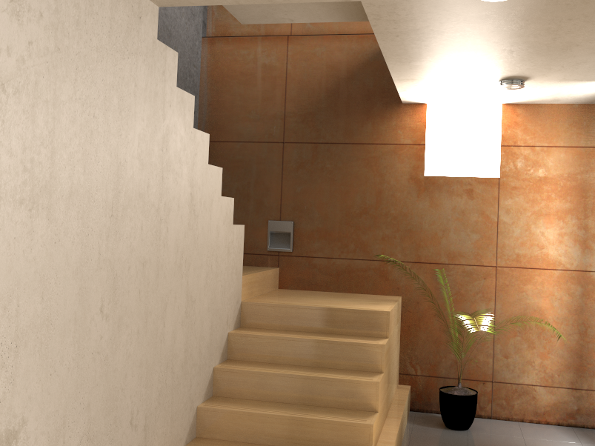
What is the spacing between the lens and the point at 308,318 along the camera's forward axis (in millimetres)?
4561

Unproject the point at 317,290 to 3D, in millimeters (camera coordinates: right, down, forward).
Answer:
(170, 572, 5566)

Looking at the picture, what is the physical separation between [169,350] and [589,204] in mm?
3436

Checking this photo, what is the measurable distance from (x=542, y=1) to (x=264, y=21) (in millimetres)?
2013

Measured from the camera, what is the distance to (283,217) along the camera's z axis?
5.64m

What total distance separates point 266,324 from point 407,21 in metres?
2.34

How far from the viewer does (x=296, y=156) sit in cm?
562

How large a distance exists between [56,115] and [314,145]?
130 inches

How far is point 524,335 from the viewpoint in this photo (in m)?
5.18

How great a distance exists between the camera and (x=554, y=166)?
16.8 feet

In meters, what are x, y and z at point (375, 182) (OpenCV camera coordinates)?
(0.65, -0.34, 5.46)

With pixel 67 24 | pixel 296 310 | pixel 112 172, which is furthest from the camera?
pixel 296 310

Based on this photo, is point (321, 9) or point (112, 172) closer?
point (112, 172)

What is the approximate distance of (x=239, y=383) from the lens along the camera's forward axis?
13.6 feet

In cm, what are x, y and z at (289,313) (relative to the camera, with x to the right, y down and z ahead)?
(-6, 63, 459)

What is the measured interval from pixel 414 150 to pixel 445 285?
1.13m

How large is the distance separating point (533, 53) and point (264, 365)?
253cm

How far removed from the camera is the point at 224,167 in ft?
18.9

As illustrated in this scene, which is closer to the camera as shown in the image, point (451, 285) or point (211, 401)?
point (211, 401)

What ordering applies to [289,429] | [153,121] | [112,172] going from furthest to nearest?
[289,429], [153,121], [112,172]

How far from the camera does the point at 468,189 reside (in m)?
5.28

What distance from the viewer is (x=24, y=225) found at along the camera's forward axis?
7.56 ft

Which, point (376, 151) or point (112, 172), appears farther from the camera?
point (376, 151)
